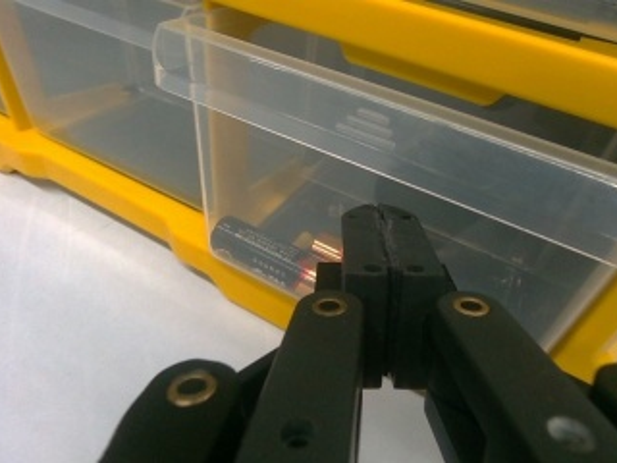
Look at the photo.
**What's the z-distance of the spot at pixel (224,45) from the camera? Measure in millimetres.**
About 99 millimetres from the camera.

**What's the z-distance of the spot at pixel (394,271) from the camera? Measure in millimetres.**
About 78 millimetres from the camera.

**What's the z-distance of the spot at pixel (454,170) from the camera? Measure in millimetres.**
About 83 millimetres from the camera.

**What's the z-distance of the spot at pixel (145,352) from the camera? Measure in millimetres.**
About 155 millimetres from the camera.

**What's the z-distance of the spot at pixel (213,191) from the camera? Measure in millimetres.**
About 140 millimetres from the camera.

**What's the z-distance of the spot at pixel (326,340) from the camera? Measure in millimetres.**
About 63 millimetres from the camera.

**How far is the spot at pixel (265,74) from where the picture was taken? Measure in millimetres.**
It's about 97 millimetres away.

**how far apart the spot at pixel (265,74) and the spot at pixel (454,170)
Measure in millimetres.**
About 48 millimetres apart.

